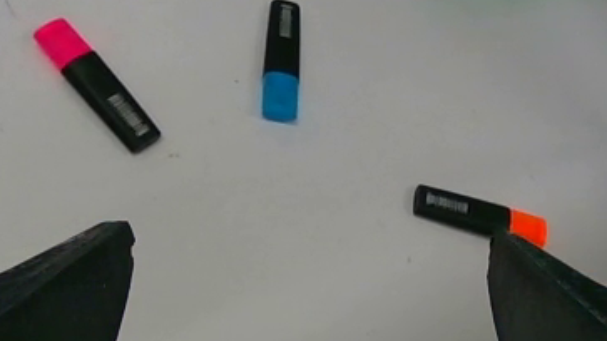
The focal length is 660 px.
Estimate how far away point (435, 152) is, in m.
0.511
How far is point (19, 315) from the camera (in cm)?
9.8
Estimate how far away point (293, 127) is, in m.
0.477
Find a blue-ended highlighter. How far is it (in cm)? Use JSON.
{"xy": [283, 35], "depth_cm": 49.4}
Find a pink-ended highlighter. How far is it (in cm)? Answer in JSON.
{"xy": [67, 49], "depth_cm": 42.6}
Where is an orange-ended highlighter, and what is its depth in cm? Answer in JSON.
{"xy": [457, 211], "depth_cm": 47.8}
